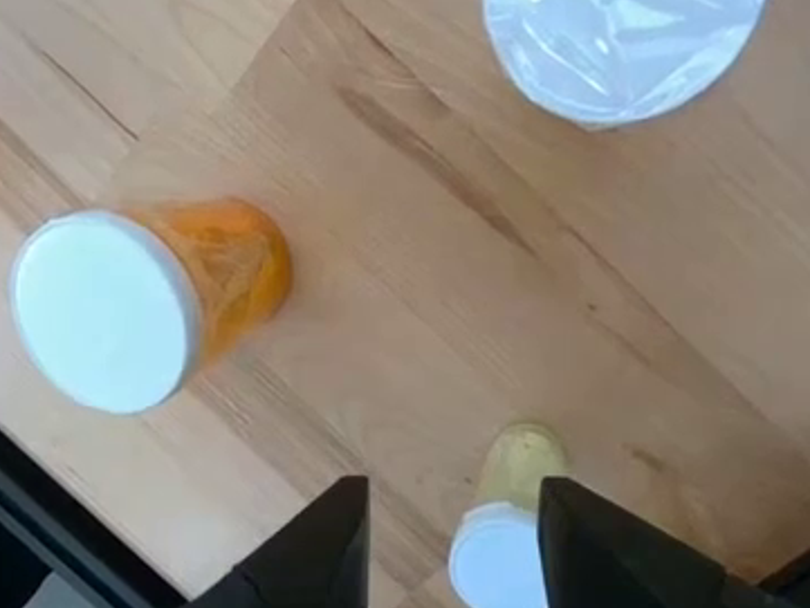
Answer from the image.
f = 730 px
**The white cap @ (99,288) should sit in the middle of the final image. Trimming is not allowed, only adding canvas: which side, right or left?**
left

**If this photo were rotated 90 degrees clockwise, would the white cap @ (99,288) end up nearer the top or bottom?**
top

